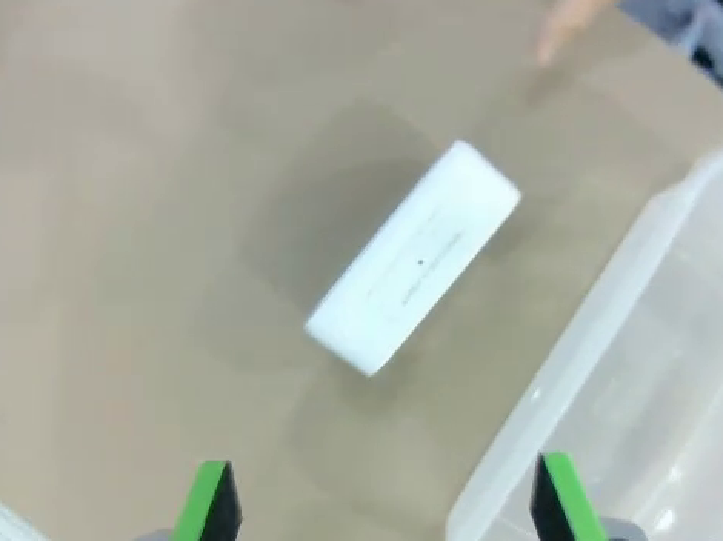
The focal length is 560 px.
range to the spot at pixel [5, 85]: 37 cm
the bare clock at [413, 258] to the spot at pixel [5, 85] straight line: 35 cm
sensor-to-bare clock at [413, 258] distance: 30 cm
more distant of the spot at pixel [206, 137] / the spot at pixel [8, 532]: the spot at pixel [8, 532]
